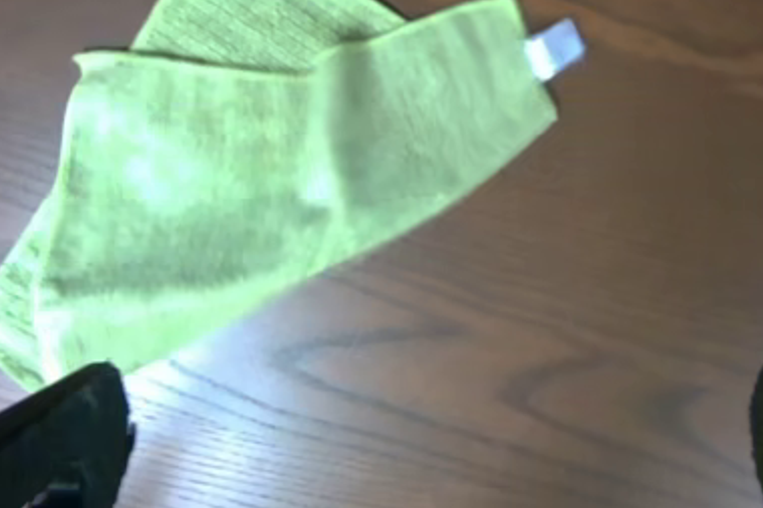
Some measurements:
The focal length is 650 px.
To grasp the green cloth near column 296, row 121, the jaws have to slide left.
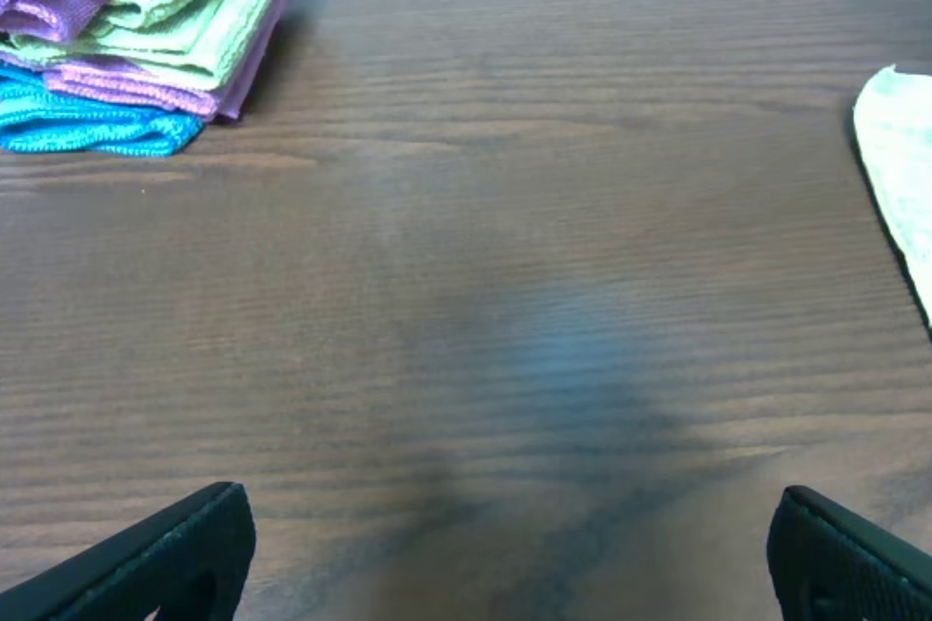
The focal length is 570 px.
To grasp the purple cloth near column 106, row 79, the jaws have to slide left.
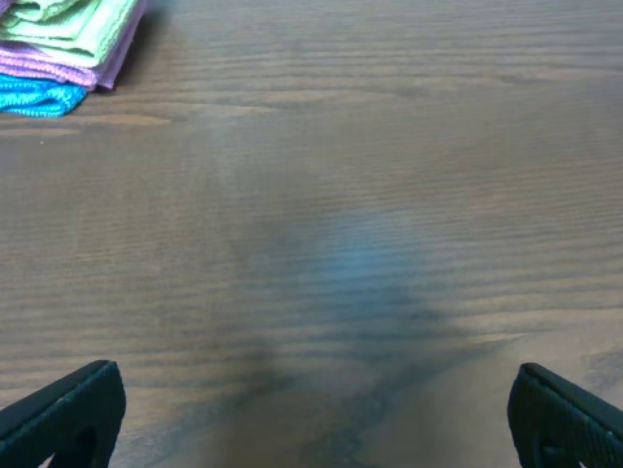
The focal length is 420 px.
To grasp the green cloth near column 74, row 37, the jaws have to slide left.
